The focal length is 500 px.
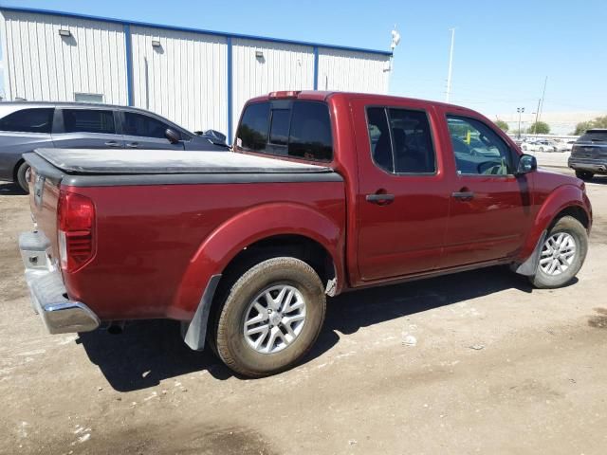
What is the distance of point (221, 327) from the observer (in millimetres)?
3146

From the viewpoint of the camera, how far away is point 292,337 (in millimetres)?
3465

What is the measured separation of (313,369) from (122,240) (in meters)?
1.63

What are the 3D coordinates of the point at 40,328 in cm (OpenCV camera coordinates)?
(-210, 81, 402)

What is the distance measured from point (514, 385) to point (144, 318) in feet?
8.09

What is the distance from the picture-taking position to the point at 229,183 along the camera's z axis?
3039mm

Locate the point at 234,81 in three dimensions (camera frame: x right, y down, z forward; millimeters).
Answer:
(-2444, -5208, 17891)

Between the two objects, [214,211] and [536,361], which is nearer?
[214,211]

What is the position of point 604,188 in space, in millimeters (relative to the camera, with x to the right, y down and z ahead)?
(9287, -1214, 15523)

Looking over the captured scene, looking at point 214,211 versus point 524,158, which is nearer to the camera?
point 214,211

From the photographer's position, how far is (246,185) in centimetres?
310

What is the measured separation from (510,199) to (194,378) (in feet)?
10.4

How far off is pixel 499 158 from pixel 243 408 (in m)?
3.24

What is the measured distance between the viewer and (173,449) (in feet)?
8.68

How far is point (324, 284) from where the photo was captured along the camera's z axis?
12.4 ft

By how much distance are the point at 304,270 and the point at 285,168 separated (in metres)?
0.70

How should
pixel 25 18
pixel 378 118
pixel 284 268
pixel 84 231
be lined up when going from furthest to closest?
pixel 25 18 > pixel 378 118 > pixel 284 268 > pixel 84 231

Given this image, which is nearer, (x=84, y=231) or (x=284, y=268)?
(x=84, y=231)

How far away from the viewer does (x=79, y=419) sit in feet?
9.43

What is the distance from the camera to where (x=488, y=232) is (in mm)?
4531

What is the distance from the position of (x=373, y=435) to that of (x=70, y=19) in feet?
52.5

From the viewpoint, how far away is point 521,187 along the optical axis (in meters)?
4.68

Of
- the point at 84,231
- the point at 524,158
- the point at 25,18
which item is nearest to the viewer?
the point at 84,231
